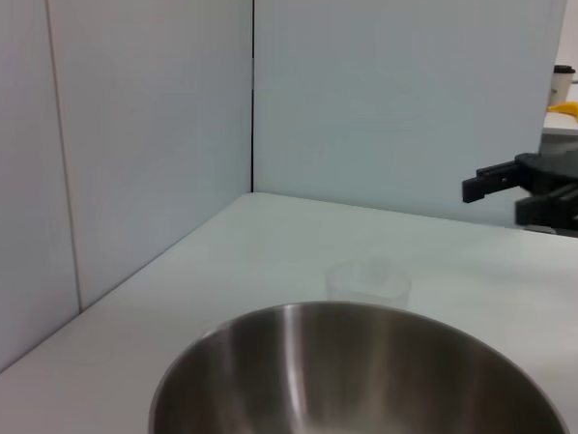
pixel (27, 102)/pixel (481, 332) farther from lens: Pixel (481, 332).
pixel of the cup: (367, 281)
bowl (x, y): (365, 377)
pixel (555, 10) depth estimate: 0.701 metres.
